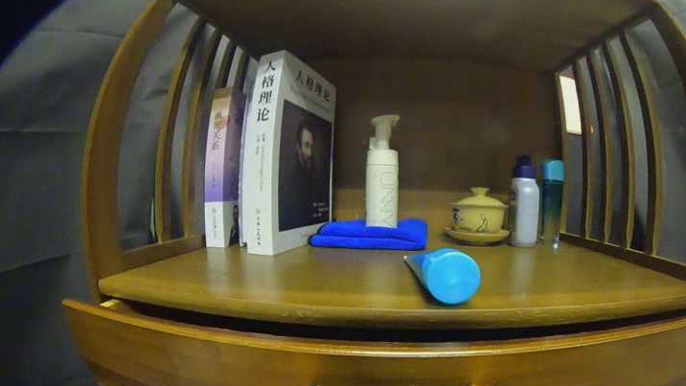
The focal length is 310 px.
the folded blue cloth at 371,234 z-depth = 36 cm
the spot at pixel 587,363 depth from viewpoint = 10 cm
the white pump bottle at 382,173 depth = 41 cm
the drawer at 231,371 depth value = 13 cm
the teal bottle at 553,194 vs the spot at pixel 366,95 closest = the teal bottle at 553,194
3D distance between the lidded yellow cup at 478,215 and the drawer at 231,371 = 34 cm
